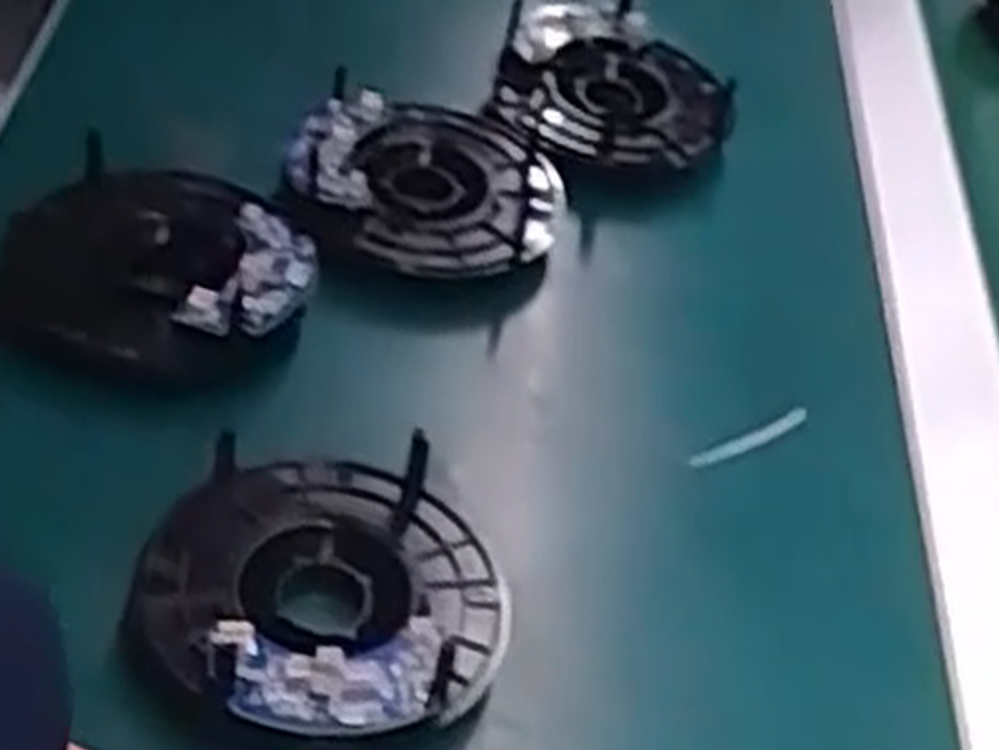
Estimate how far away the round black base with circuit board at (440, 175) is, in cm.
60.8
